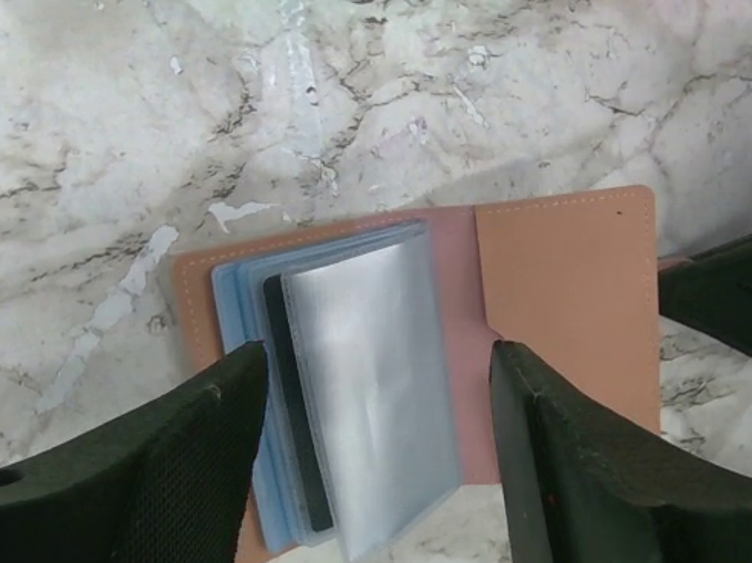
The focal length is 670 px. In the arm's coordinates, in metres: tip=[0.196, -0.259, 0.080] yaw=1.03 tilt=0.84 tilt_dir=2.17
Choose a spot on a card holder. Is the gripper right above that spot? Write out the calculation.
Card holder: at (567, 296)
Going straight down, the gripper lands at: (321, 321)
Gap right in the picture ≈ 0.085 m
Gap up in the picture ≈ 0.001 m
Picture right, in the arm's axes = (cos(yaw), sin(yaw)) = (cos(1.03), sin(1.03)) = (0.515, 0.857)
Picture up, in the arm's axes = (-sin(yaw), cos(yaw)) = (-0.857, 0.515)
Move = gap right * picture right + gap up * picture up = 0.085 * (0.515, 0.857) + 0.001 * (-0.857, 0.515) = (0.043, 0.073) m
Goal = tip + move = (0.196, -0.259) + (0.043, 0.073) = (0.239, -0.186) m
Length of the move = sqrt(0.043^2 + 0.073^2) = 0.085 m
Lined up (within 0.02 m)? 0.085 >= 0.02, so no
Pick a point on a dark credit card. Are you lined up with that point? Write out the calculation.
Dark credit card: at (285, 403)
Going straight down, the gripper lands at: (321, 321)
Gap right in the picture ≈ -0.010 m
Gap up in the picture ≈ -0.025 m
Picture right, in the arm's axes = (cos(yaw), sin(yaw)) = (cos(1.03), sin(1.03)) = (0.515, 0.857)
Picture up, in the arm's axes = (-sin(yaw), cos(yaw)) = (-0.857, 0.515)
Move = gap right * picture right + gap up * picture up = -0.010 * (0.515, 0.857) + (-0.025) * (-0.857, 0.515) = (0.016, -0.021) m
Goal = tip + move = (0.196, -0.259) + (0.016, -0.021) = (0.212, -0.280) m
Length of the move = sqrt(0.016^2 + (-0.021)^2) = 0.026 m
Lined up (within 0.02 m)? 0.026 >= 0.02, so no
